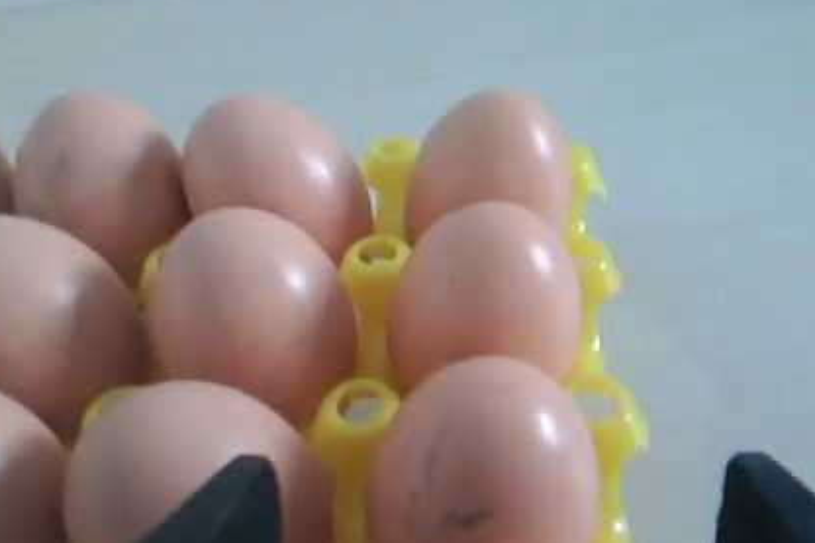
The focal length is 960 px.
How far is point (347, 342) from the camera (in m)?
0.216
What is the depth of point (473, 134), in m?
0.245
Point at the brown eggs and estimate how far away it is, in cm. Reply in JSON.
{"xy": [480, 483], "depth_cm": 16.3}
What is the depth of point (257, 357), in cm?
20.0
